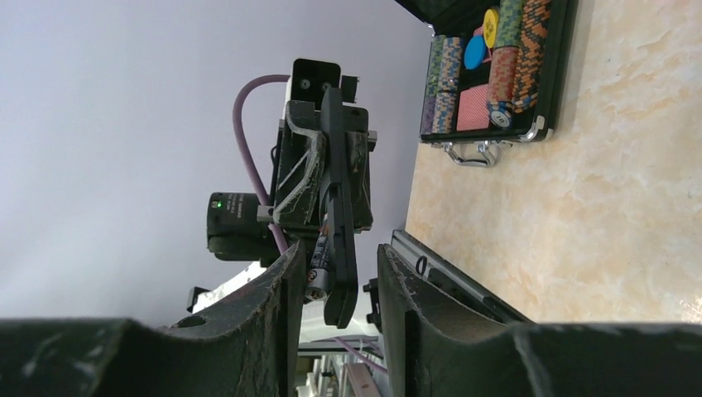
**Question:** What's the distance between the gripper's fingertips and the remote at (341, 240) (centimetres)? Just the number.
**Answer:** 0.4

